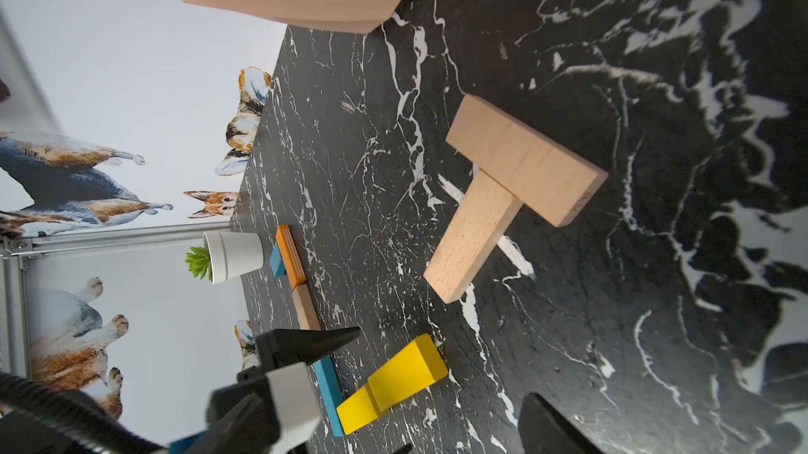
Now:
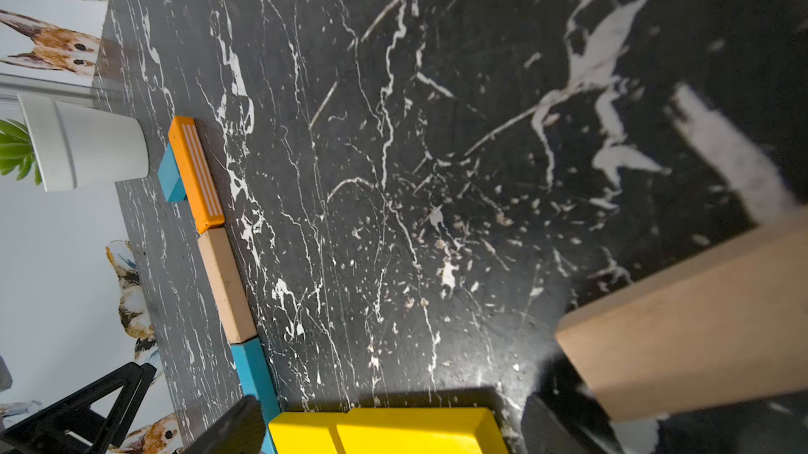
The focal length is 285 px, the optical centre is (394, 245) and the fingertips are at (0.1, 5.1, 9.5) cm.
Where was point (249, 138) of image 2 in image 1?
[315, 228]
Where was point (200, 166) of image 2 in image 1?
[292, 250]
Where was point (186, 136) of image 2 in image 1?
[284, 235]
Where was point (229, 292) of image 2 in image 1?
[310, 322]
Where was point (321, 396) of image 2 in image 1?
[364, 375]
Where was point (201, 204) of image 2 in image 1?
[293, 271]
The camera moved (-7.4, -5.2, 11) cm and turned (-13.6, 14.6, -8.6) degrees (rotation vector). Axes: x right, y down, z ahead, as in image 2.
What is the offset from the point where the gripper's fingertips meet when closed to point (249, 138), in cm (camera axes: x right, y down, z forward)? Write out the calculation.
Same point in image 1: (315, 228)
Lens distortion: small
Corrected for the turn = (315, 228) rotated by (13.6, -14.6, 8.6) degrees = (232, 131)
Parallax in x = 232 - 249 = -17 px
Pixels from centre = 232 - 394 = -162 px
Depth = (focal length * move right - pixels from centre * move ahead) / parallax = (285 * (-7.4) - (-162) * 11) / (-17) = (-2109 - (-1782)) / (-17) = -327 / (-17) = 19.2 cm
Right of the camera ≈ -9.7 cm
Down from the camera ≈ -6.7 cm
From the fingertips = (right, down, depth) - fingertips = (-9.7, -6.7, 19.2) - (0.1, 5.1, 9.5) = (-9.8, -11.8, 9.7) cm
Would closing now pinch that exact spot? no
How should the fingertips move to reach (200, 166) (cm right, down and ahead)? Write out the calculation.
Same point in image 1: (292, 250)
Lens distortion: small, but non-square pixels can throw off triangulation
Depth by eye ≈ 23.7 cm
Right of the camera ≈ -16.1 cm
Down from the camera ≈ -6.2 cm
From the fingertips = (right, down, depth) - fingertips = (-16.1, -6.2, 23.7) - (0.1, 5.1, 9.5) = (-16.2, -11.3, 14.2) cm
Would closing now pinch that exact spot? no
